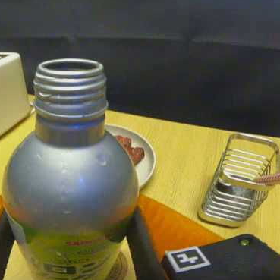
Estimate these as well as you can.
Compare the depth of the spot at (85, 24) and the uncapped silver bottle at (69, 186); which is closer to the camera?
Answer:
The uncapped silver bottle at (69, 186).
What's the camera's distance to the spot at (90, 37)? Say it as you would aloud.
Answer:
Twenty-three inches.
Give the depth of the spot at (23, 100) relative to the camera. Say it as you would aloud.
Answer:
Nineteen inches.
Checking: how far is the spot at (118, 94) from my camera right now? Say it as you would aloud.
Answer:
Twenty-six inches.
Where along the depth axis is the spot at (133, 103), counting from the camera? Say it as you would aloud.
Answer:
Twenty-six inches.
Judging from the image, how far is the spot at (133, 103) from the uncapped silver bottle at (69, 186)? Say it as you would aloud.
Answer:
Twenty-three inches.
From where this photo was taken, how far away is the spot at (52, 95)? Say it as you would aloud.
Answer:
Three inches.
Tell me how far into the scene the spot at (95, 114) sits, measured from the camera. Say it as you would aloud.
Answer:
Four inches.
